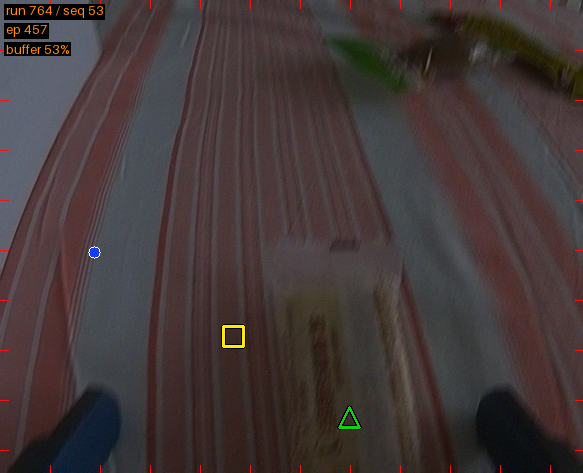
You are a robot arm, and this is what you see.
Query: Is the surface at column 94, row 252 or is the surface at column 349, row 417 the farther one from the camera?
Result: surface at column 94, row 252
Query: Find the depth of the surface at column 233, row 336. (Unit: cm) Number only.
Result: 12.5
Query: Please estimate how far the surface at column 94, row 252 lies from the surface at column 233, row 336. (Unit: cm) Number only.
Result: 6.6
